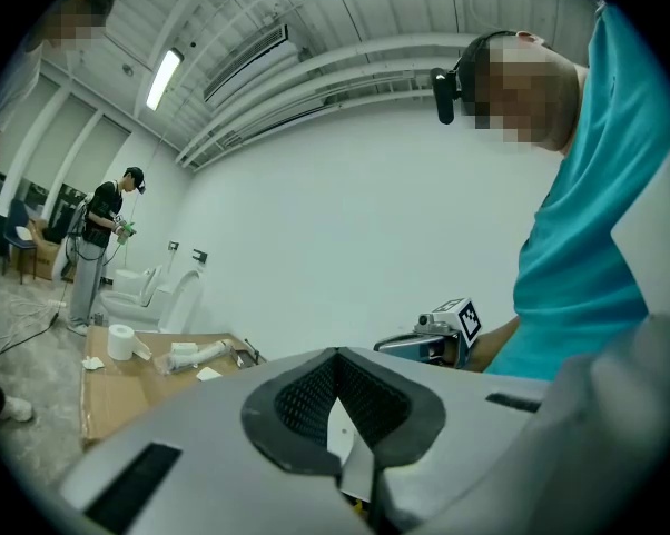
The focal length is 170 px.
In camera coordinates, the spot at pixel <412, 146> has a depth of 82.9 cm.
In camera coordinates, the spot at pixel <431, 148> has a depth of 77.8 cm.
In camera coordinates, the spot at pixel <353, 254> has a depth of 80.3 cm.
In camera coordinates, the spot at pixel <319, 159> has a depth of 109.8 cm.
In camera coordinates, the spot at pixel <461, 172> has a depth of 67.8 cm.
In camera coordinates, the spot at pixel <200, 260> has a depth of 141.3 cm.
